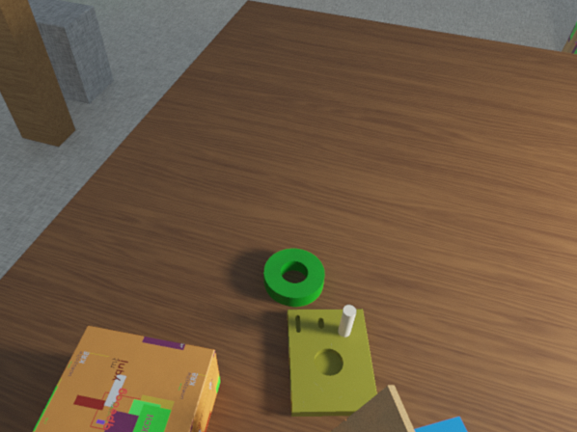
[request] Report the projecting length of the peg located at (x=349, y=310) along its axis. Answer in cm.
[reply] 4
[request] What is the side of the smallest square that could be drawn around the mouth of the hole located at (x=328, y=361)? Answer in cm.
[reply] 3
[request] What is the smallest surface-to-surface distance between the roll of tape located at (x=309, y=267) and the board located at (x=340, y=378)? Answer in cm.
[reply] 1
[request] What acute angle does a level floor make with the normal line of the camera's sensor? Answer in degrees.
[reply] 47
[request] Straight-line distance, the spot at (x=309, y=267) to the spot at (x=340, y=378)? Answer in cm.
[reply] 13
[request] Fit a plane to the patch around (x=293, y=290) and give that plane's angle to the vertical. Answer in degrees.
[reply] 90
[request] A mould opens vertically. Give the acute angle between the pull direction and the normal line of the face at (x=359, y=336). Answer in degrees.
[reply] 0
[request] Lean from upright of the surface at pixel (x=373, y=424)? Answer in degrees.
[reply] 26
